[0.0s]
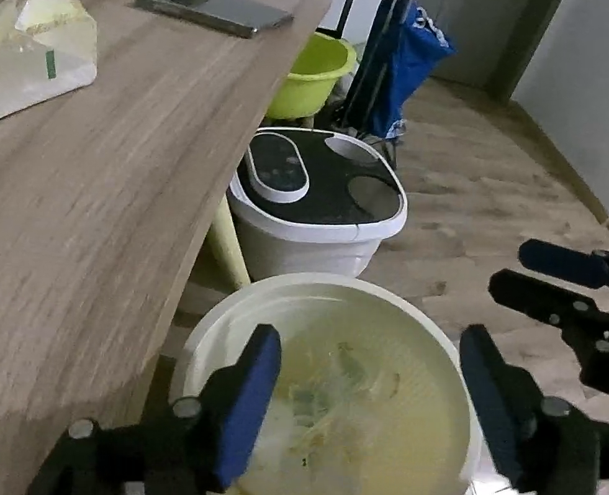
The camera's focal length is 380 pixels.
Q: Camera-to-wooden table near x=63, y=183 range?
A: 160 mm.
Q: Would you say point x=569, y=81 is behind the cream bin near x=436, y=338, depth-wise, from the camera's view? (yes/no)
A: Yes.
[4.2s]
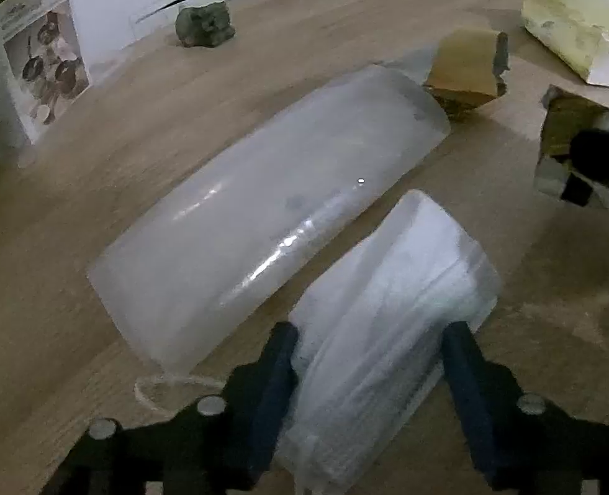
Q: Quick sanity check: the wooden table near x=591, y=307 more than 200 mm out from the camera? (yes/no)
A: No.
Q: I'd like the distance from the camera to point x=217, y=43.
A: 303 mm.
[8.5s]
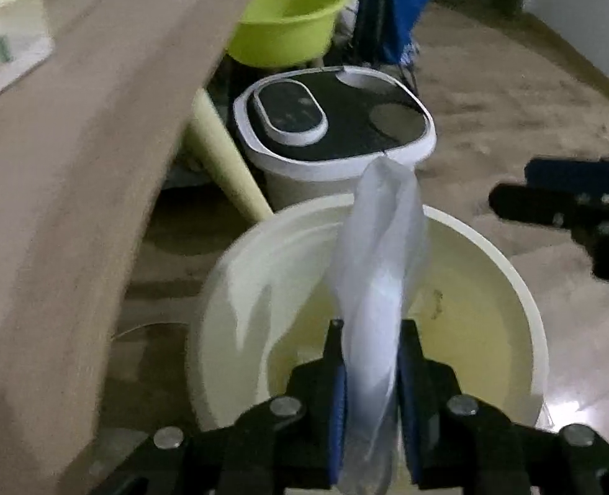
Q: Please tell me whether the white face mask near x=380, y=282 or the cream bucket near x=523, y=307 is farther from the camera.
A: The cream bucket.
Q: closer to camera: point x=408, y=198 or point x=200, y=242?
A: Point x=408, y=198.
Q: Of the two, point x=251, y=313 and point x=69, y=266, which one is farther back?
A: Point x=251, y=313.
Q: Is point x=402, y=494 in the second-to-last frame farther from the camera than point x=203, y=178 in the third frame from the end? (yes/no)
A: No.
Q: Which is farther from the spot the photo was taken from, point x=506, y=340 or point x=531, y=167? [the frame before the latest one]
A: Point x=531, y=167.
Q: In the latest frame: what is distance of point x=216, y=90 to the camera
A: 1170 mm.
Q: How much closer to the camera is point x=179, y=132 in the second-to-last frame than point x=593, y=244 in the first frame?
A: 1200 mm.
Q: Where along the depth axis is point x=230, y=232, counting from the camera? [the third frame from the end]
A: 536 mm.
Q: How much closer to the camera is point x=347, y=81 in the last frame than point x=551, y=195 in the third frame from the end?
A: 787 mm.
